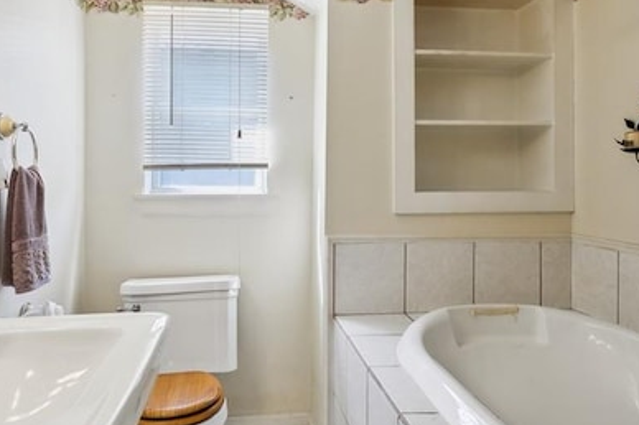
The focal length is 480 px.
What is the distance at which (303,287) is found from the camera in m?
2.27

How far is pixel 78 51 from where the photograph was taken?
195cm

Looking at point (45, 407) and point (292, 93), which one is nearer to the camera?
point (45, 407)

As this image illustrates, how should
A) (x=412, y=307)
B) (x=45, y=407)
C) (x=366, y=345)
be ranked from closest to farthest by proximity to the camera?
(x=45, y=407)
(x=366, y=345)
(x=412, y=307)

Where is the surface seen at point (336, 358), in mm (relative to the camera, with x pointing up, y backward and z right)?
(-559, -1937, 64)

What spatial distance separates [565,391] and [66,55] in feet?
7.14

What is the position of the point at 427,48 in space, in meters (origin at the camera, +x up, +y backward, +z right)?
(0.75, -2.12, 0.49)

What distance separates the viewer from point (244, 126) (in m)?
2.15

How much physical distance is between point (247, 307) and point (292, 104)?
3.11 feet

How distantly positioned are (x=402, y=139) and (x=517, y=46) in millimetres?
774

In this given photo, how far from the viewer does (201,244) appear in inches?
85.4

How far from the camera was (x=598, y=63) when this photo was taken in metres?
1.87

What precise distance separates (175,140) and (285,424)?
1.38 m

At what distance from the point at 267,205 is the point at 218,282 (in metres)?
0.40

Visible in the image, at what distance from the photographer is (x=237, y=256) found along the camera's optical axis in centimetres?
219

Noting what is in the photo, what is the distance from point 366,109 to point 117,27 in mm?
1169

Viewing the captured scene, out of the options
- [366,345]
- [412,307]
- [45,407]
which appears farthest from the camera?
[412,307]

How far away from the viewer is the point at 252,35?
2.12 meters

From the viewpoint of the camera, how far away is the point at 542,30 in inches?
80.2

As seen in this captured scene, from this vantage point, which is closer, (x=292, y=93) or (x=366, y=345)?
(x=366, y=345)

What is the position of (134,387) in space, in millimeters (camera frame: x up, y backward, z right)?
(-306, -874, -329)

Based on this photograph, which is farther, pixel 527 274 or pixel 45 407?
pixel 527 274

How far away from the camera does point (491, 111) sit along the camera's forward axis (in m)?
2.19
